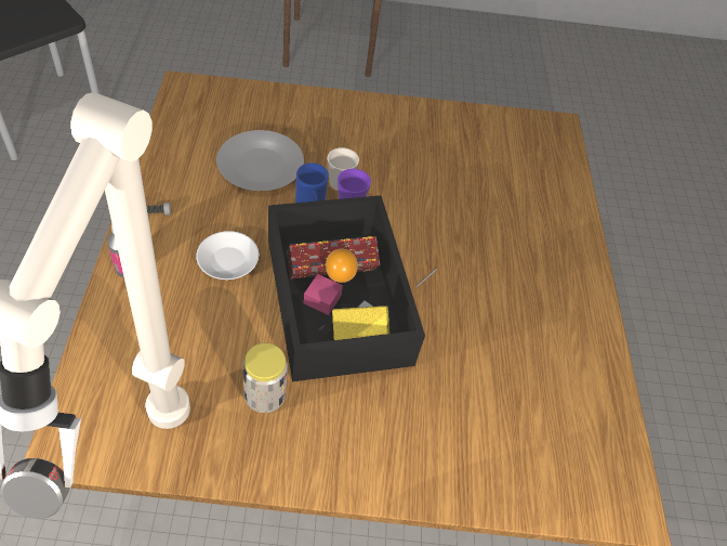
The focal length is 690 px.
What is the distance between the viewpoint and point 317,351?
1328mm

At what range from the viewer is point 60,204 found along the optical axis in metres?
0.779

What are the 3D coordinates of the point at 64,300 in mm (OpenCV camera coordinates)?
(-1007, 93, 2269)

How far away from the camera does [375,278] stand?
5.198 feet

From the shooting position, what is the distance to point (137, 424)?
4.295 feet

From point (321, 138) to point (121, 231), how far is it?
3.376ft

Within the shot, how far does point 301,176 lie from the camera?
65.90 inches

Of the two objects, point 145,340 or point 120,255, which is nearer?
point 120,255

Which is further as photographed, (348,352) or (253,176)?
(253,176)

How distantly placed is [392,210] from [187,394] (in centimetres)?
69.4

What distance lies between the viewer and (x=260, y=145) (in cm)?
180.6

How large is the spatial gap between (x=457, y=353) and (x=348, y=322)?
255mm

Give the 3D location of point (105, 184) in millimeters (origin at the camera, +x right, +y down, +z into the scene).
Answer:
(-305, -104, 800)

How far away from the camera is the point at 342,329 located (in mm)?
1408

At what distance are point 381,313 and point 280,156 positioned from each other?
1.999 ft

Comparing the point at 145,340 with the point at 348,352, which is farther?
the point at 348,352

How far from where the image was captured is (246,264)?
1.563 metres
